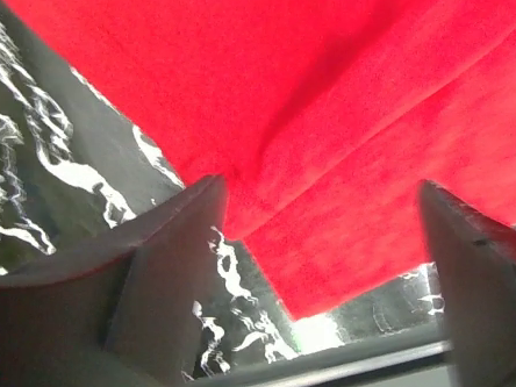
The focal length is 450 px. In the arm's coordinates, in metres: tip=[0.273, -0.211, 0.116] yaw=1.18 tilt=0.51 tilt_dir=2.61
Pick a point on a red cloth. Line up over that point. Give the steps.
Red cloth: at (330, 29)
Where the gripper would land: (308, 108)
Error right in the image: about 0.011 m
Error up in the image: about 0.039 m
Image right, in the arm's axes = (cos(yaw), sin(yaw)) = (cos(1.18), sin(1.18)) = (0.381, 0.925)
Image up, in the arm's axes = (-sin(yaw), cos(yaw)) = (-0.925, 0.381)
Move = error right * image right + error up * image up = 0.011 * (0.381, 0.925) + 0.039 * (-0.925, 0.381) = (-0.032, 0.025) m
New position = tip + move = (0.273, -0.211) + (-0.032, 0.025) = (0.241, -0.186) m
Distance to move = sqrt((-0.032)^2 + 0.025^2) = 0.041 m
Already lined up (within 0.02 m)? 0.041 >= 0.02, so no
